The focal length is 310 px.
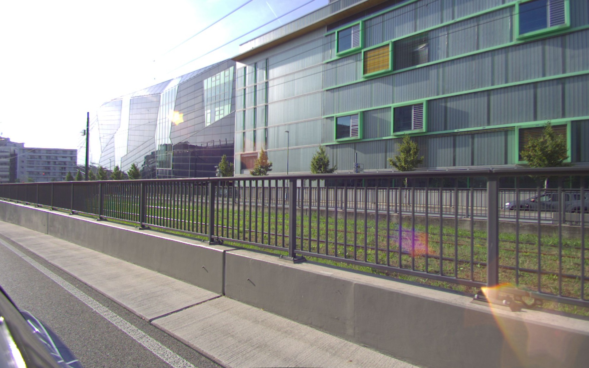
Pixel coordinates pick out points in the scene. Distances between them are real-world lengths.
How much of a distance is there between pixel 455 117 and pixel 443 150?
3340mm

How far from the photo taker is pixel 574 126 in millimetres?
24860

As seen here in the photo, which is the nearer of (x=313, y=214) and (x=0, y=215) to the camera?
(x=313, y=214)

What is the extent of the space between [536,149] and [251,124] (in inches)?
1486

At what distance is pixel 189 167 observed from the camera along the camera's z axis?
2436 inches

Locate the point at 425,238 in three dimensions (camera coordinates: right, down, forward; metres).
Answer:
(3.71, 1.47, 8.35)

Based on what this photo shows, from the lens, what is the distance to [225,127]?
54766 mm

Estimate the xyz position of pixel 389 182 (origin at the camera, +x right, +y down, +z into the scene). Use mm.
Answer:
(915, -9, 2807)

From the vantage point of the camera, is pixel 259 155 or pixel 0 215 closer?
pixel 0 215

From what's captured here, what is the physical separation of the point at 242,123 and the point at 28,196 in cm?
3947

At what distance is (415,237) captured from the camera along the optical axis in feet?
26.0

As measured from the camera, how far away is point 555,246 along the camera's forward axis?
704cm

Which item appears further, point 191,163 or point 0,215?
point 191,163

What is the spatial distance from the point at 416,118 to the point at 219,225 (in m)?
35.9

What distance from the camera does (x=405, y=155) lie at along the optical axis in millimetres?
28345

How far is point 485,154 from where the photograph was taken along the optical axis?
2884 centimetres

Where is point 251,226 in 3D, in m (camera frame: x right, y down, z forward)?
(-1.27, 1.39, 10.06)

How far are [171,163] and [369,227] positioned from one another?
6345 centimetres

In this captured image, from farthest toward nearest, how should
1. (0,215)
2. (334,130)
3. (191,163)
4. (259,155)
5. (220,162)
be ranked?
(191,163) > (220,162) > (259,155) > (334,130) > (0,215)

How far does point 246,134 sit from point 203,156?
12704 millimetres

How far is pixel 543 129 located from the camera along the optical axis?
84.4 ft

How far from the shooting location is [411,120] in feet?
108

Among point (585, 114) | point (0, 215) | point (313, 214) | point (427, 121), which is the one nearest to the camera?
point (313, 214)
